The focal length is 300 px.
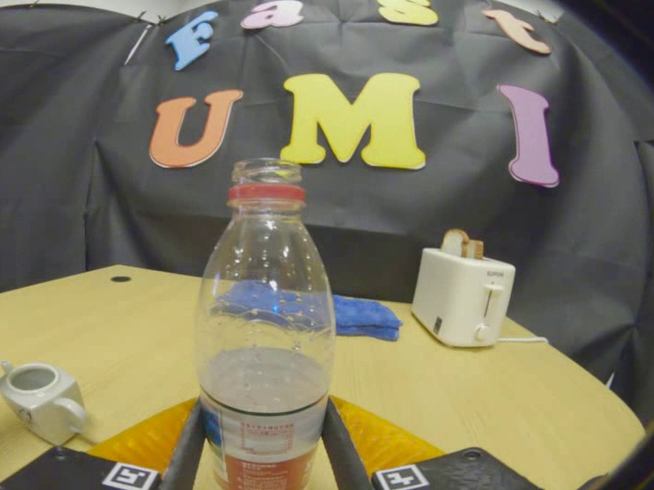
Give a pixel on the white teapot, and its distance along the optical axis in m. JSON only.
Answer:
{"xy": [42, 400], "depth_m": 0.104}

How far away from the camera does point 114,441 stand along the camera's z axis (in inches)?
2.57

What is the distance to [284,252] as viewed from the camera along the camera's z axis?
0.358 feet

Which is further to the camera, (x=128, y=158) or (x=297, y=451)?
(x=128, y=158)

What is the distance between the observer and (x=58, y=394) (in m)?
0.119

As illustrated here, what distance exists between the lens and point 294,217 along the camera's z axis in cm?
11.9

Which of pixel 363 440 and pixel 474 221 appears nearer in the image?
pixel 363 440

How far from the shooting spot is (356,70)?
73.6cm

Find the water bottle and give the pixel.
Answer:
[265,365]

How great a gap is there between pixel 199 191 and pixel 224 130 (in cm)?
22.3

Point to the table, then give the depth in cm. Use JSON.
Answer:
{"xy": [504, 411], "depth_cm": 25.5}

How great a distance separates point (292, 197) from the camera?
11.6cm

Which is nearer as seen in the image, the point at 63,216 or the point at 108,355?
the point at 108,355

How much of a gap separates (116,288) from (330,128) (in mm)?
702

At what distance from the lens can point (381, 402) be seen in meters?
0.275

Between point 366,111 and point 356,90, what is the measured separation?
0.083 meters

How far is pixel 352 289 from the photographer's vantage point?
0.756m

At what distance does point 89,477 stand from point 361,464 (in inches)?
3.44

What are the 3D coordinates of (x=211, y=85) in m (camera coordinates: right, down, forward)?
(-0.327, -0.609, 0.811)

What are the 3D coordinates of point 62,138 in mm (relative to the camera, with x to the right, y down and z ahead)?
(-849, -485, 681)
